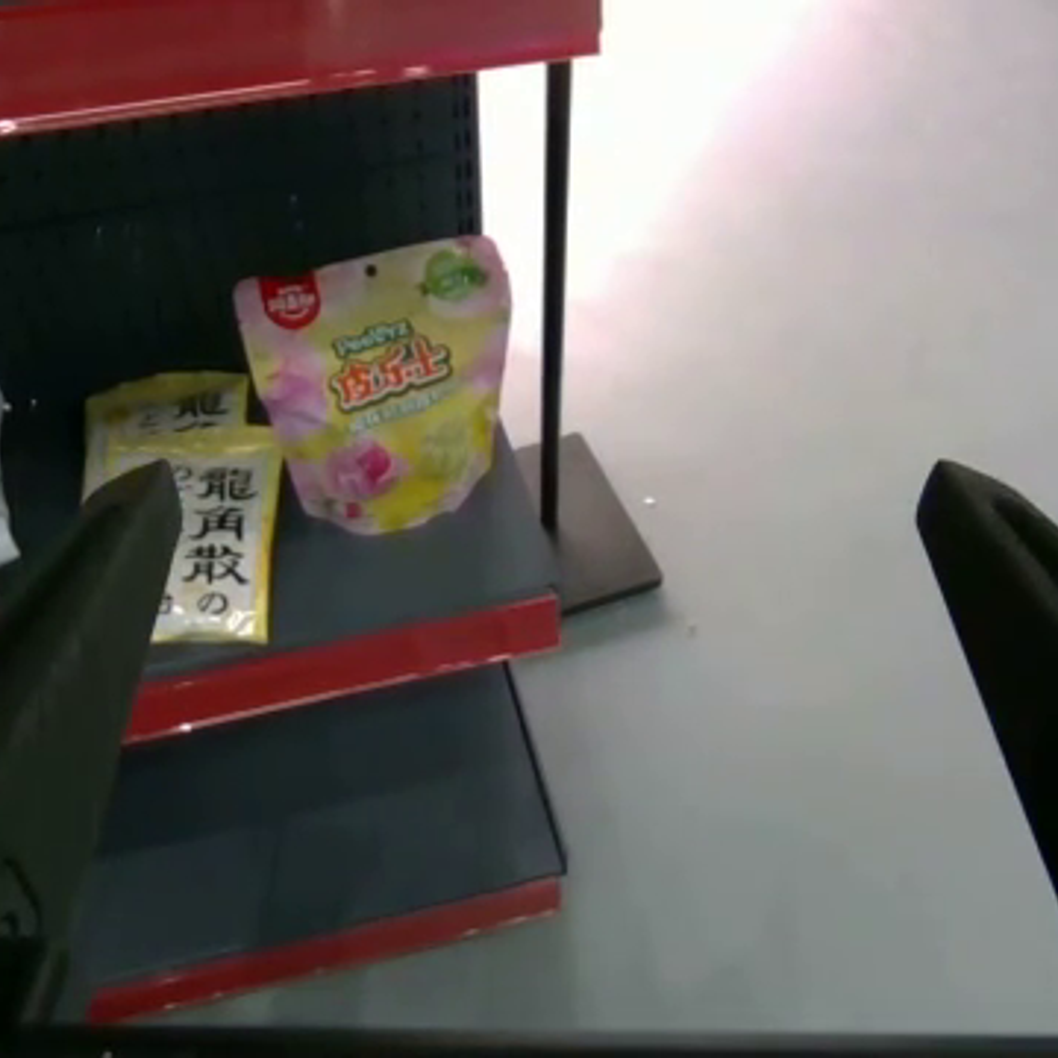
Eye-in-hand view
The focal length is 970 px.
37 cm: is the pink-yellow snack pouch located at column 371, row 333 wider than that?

no

